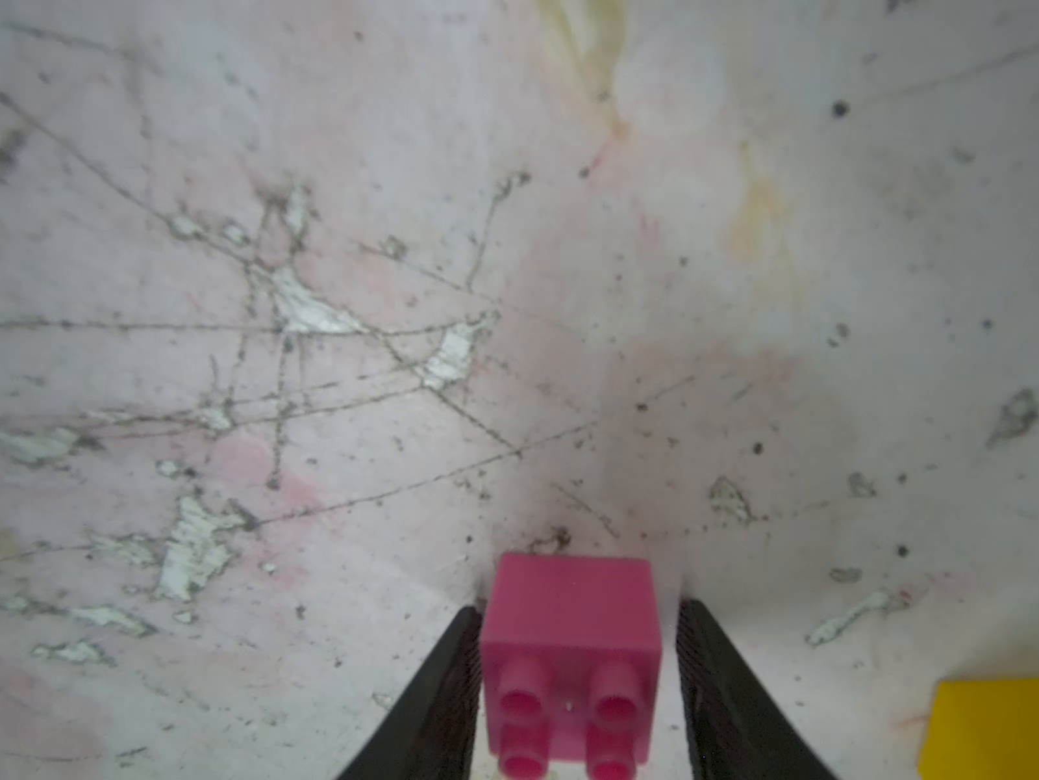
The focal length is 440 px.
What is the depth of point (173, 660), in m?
0.110
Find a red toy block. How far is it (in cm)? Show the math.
Position in the image: (570, 624)
Edges: (482, 666), (659, 666)
Size in the image = 659 - 482 = 177 px
True size ~ 3.1 cm
Depth = focal length * true size / size in the image = 440 * 3.1 / 177 = 7.7 cm
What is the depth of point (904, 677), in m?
0.101
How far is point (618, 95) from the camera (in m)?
0.061
